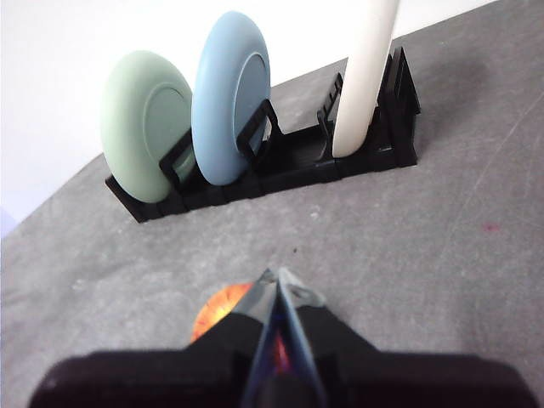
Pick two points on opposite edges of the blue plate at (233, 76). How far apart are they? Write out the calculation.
Actual size ≈ 18.7 cm
Opposite edges: (212, 184), (247, 17)
Size in pixels = sqrt((247 - 212)^2 + (184 - 17)^2) = 171 px
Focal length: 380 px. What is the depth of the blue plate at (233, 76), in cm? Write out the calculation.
Depth = focal length * actual size / size in pixels = 380 * 18.7 / 171 = 41.6 cm
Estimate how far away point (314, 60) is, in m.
0.757
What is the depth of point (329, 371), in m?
0.065
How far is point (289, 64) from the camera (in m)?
0.776
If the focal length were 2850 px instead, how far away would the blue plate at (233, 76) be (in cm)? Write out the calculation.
Depth = focal length * actual size / size in pixels = 2850 * 18.7 / 171 = 311.7 cm
